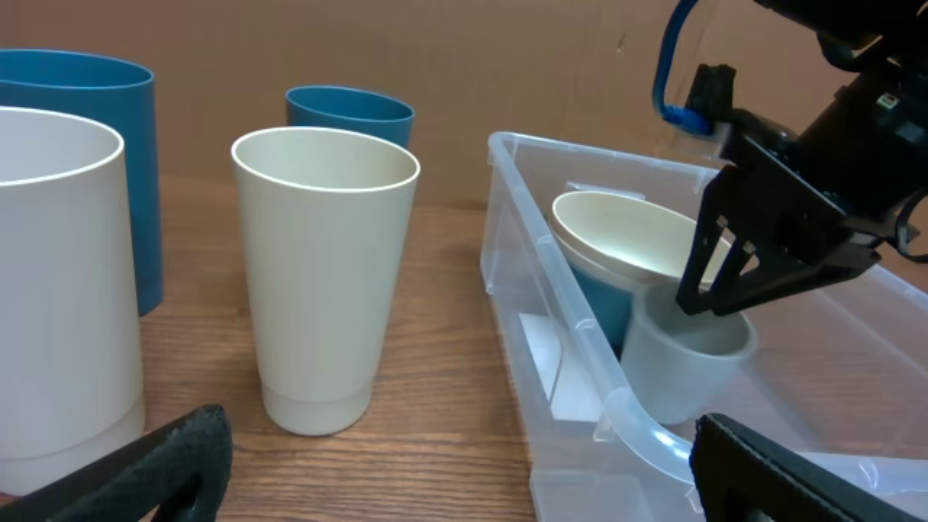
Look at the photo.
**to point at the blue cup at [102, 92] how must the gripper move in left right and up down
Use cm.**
left by 20.2 centimeters; up by 4.4 centimeters

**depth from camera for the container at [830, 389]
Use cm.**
about 35.7 centimeters

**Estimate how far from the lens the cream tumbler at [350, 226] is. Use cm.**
about 20.8 centimeters

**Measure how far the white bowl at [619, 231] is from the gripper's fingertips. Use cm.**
about 41.3 centimeters

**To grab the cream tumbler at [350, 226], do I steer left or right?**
left

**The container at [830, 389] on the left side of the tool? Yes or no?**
no

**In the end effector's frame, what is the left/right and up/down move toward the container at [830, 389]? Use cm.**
right by 27.9 centimeters; down by 17.2 centimeters

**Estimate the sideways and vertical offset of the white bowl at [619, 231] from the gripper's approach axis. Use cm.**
right by 15.4 centimeters; down by 10.7 centimeters

